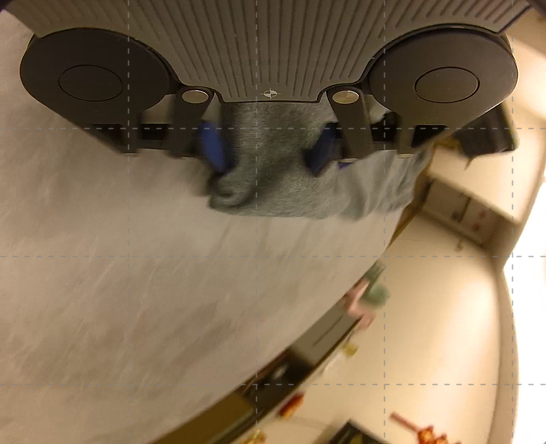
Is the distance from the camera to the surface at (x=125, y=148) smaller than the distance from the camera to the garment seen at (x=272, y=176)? yes
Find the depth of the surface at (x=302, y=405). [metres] 1.397
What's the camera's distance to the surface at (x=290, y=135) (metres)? 0.137
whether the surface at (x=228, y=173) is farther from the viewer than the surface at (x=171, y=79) yes
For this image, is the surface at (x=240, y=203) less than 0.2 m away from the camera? yes
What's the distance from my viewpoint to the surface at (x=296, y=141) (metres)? 0.138
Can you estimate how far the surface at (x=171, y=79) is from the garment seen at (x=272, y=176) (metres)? 0.091
